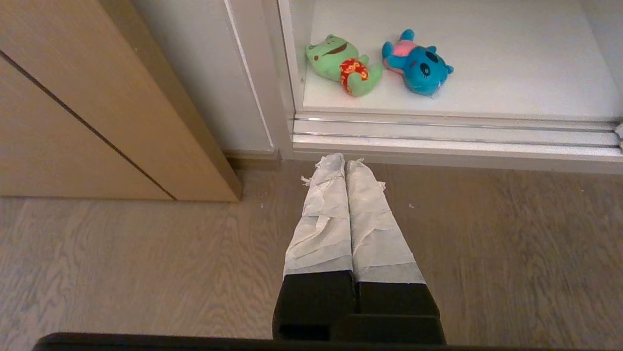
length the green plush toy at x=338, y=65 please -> 0.183 metres
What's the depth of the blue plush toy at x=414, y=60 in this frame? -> 0.726 metres
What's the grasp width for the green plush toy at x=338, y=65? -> 0.102 metres
